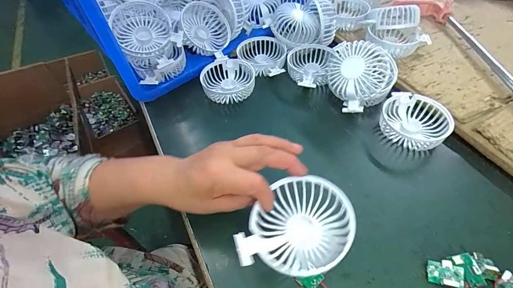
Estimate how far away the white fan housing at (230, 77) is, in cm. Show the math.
Endpoints: (199, 77), (255, 77)
Actual size ≈ 9.7 cm
Apparent size = 255 − 199 = 56 px
Focal length ≈ 270 px
Depth = focal length × actual size / apparent size = 270 × 9.7 / 56 = 46.8 cm
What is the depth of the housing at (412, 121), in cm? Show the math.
Endpoints: (378, 122), (454, 122)
Actual size ≈ 11.2 cm
Apparent size = 454 − 378 = 76 px
Depth = focal length × actual size / apparent size = 270 × 11.2 / 76 = 39.8 cm
